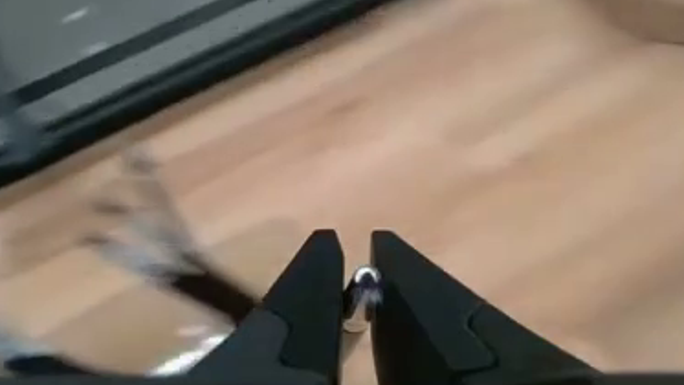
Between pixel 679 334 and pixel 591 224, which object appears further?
pixel 591 224

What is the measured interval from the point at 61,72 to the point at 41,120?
142.4cm

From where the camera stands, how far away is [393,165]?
14.33 inches

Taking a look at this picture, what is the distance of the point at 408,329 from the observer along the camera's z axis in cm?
7.8

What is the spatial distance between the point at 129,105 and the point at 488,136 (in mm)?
232

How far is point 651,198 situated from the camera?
346mm

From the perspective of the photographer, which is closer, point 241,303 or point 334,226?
point 241,303

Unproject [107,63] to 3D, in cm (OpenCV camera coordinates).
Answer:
(-67.3, -36.9, 163.7)

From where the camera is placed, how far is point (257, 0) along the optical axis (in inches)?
68.31

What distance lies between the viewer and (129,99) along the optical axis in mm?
383

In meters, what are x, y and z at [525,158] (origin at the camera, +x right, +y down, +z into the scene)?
(0.109, -0.021, 0.364)

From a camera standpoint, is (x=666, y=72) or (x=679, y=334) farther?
(x=666, y=72)

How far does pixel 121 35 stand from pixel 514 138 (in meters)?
1.60

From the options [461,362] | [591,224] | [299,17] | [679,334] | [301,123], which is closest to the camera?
[461,362]

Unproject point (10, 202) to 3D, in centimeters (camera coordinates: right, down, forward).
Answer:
(-21.1, 0.7, 36.2)

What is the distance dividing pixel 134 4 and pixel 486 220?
1.72 metres

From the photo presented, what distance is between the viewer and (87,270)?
338 mm

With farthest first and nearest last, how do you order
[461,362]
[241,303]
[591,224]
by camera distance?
[591,224]
[241,303]
[461,362]

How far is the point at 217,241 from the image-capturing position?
0.34m

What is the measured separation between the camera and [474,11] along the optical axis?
1.423ft

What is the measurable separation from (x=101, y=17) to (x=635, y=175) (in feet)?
5.74

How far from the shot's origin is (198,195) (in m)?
0.36

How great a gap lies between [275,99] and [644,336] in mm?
251
